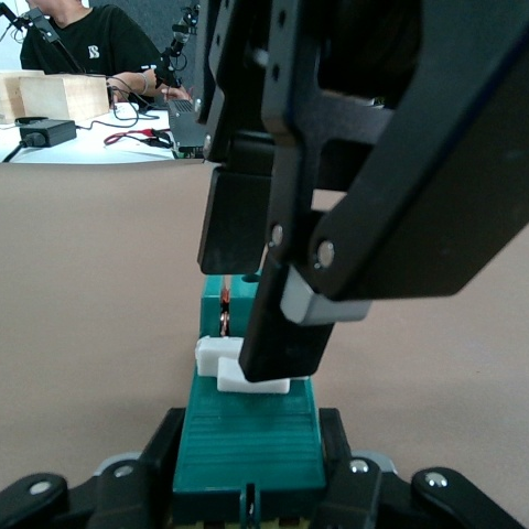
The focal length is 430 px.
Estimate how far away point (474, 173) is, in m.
0.070
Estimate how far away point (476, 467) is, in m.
0.156
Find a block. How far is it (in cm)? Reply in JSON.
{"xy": [62, 96], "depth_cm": 89.7}
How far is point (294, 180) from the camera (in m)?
0.095
